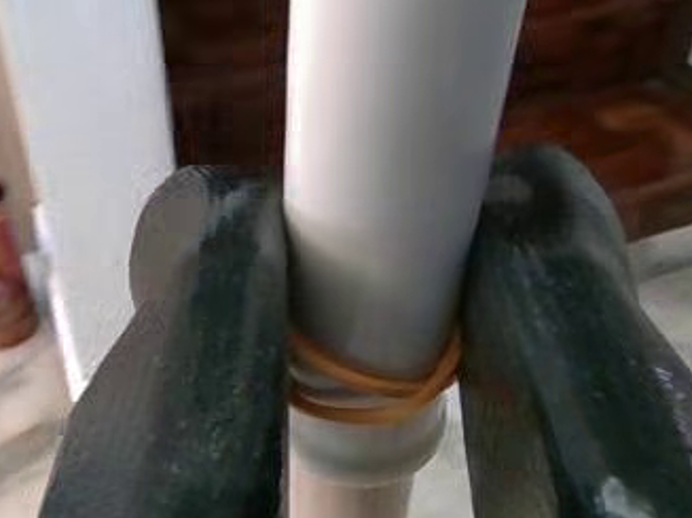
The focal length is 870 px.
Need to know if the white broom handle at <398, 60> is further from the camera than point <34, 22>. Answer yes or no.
no
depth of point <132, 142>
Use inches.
Approximately 35 in.
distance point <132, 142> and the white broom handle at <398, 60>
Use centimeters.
Just about 85 cm.
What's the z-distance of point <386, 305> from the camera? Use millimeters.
Roughly 85 mm from the viewpoint.
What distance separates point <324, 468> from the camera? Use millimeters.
Approximately 102 mm.
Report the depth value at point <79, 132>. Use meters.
Its depth is about 0.85 m.
